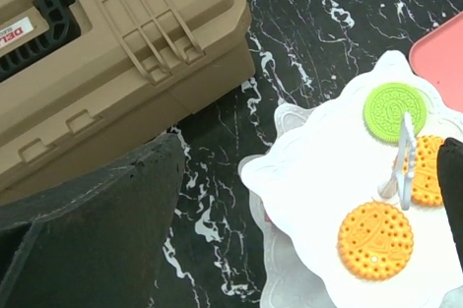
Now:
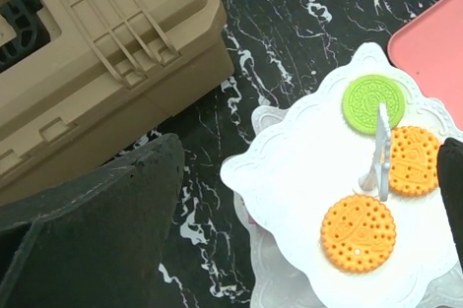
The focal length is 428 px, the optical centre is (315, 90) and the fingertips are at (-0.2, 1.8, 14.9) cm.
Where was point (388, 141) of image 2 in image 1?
[413, 151]
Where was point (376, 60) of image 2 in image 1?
[399, 68]
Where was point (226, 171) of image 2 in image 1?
[247, 172]
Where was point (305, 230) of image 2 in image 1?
[323, 235]
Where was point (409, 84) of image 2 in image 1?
[431, 93]
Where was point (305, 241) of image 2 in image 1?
[323, 247]
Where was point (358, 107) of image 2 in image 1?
[379, 115]
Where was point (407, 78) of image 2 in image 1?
[429, 87]
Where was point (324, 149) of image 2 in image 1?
[344, 154]
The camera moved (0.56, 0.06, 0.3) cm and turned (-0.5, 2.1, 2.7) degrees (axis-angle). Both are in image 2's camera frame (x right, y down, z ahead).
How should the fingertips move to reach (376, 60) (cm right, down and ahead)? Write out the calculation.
In image 1: (399, 68)
Lens distortion: small
Corrected for the turn = (399, 68) rotated by (0.5, -2.1, -2.7) degrees = (382, 61)
Disparity in x = 382 - 376 = 6 px, too small to triangulate
Depth by eye ≈ 31.2 cm
Right of the camera = (x - centre x) * depth / focal length = (376 - 315) * 31.2 / 428 = 4.4 cm
Down from the camera = (y - centre y) * depth / focal length = (60 - 90) * 31.2 / 428 = -2.2 cm
Offset = (right, down, depth) - fingertips = (4.4, -2.2, 31.2) - (-0.2, 1.8, 14.9) = (4.6, -4.0, 16.3) cm
Is that point where the fingertips would close? no
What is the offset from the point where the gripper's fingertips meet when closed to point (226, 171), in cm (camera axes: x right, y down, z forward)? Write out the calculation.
In image 1: (247, 172)
Lens distortion: small
Corrected for the turn = (247, 172) rotated by (0.5, -2.1, -2.7) degrees = (235, 172)
Disparity in x = 235 - 226 = 9 px, too small to triangulate
Depth by eye ≈ 28.6 cm
Right of the camera = (x - centre x) * depth / focal length = (226 - 315) * 28.6 / 428 = -5.9 cm
Down from the camera = (y - centre y) * depth / focal length = (171 - 90) * 28.6 / 428 = 5.4 cm
Offset = (right, down, depth) - fingertips = (-5.9, 5.4, 28.6) - (-0.2, 1.8, 14.9) = (-5.7, 3.6, 13.7) cm
Is that point where the fingertips would close? no
